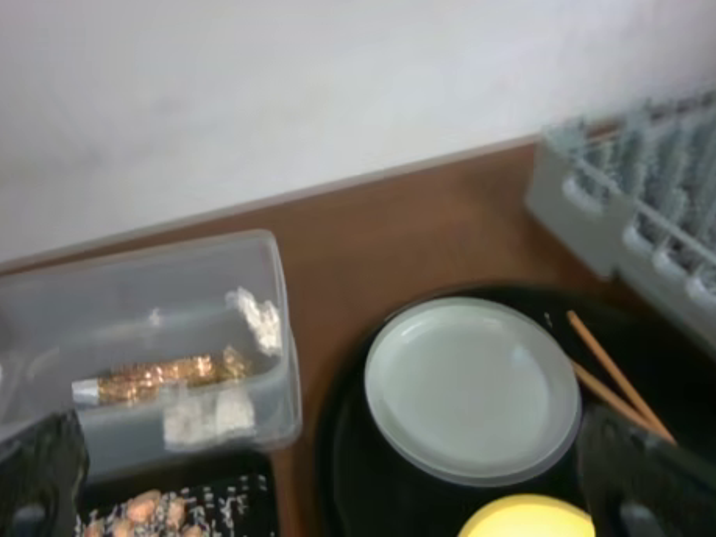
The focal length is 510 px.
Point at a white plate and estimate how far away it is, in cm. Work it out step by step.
Location: (470, 381)
Endpoints: (367, 392), (577, 392)
Span in the image = 577 - 367 = 210 px
Physical span ~ 18.6 cm
Distance = focal length * physical span / span in the image = 510 * 18.6 / 210 = 45.2 cm
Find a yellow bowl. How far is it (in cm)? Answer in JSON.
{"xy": [523, 514], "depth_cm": 35.2}
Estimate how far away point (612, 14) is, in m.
0.697
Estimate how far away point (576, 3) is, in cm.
67.3
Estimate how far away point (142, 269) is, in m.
0.521
